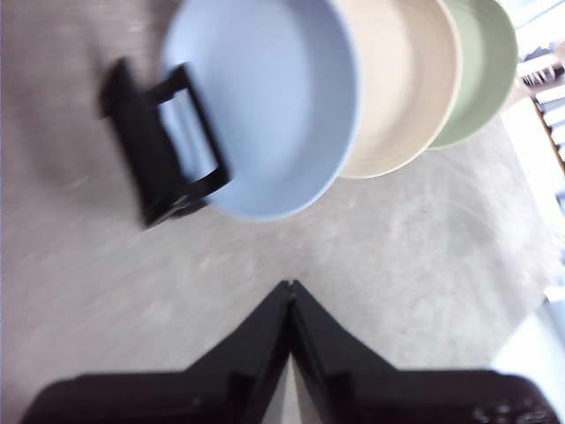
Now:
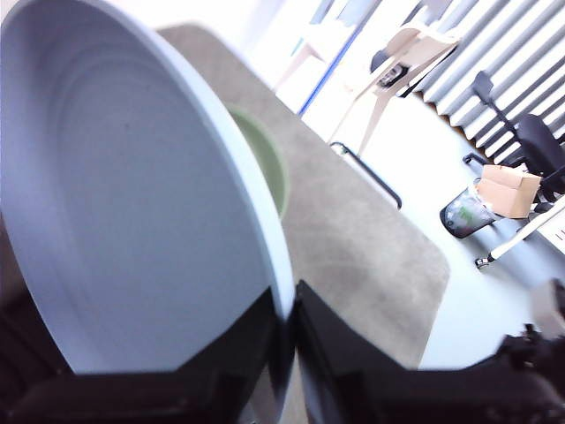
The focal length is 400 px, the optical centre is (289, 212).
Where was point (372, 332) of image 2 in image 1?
[482, 289]
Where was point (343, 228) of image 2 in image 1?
[485, 184]
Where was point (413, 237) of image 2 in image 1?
[539, 226]
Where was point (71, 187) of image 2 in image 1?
out of view
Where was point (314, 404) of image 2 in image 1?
on the gripper
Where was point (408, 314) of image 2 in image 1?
[515, 291]
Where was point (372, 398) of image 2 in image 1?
on the gripper
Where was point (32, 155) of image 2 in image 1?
out of view
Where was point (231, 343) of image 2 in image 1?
on the gripper
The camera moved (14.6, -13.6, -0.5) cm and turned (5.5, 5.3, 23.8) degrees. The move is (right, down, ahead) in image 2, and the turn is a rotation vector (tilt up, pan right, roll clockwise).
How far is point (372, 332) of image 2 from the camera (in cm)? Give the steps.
Match in image 1: (482, 289)
Lens distortion: small
With the camera's turn undone = (482, 289) rotated by (-5.5, -5.3, -23.8) degrees = (463, 249)
Shift in x = 463 - 372 = 91 px
Pixels from centre = 463 - 289 = 174 px
Depth = (focal length * move right - pixels from centre * move ahead) / shift = (400 * 14.6 - 174 * (-0.5)) / 91 = (5840 - (-87)) / 91 = 5927 / 91 = 65.1 cm
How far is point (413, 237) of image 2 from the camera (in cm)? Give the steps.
Match in image 1: (539, 226)
Lens distortion: small
With the camera's turn undone = (539, 226) rotated by (-5.5, -5.3, -23.8) degrees = (483, 172)
Shift in x = 483 - 413 = 70 px
Pixels from centre = 483 - 289 = 194 px
Depth = (focal length * move right - pixels from centre * move ahead) / shift = (400 * 14.6 - 194 * (-0.5)) / 70 = (5840 - (-97)) / 70 = 5937 / 70 = 84.8 cm
